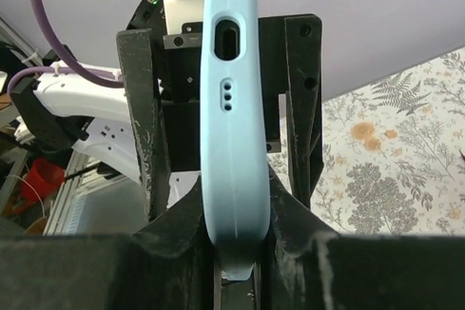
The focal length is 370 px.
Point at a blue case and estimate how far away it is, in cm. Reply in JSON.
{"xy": [233, 134], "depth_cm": 8.3}
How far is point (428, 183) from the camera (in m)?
0.596
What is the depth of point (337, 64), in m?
0.831
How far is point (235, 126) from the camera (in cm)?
8.3
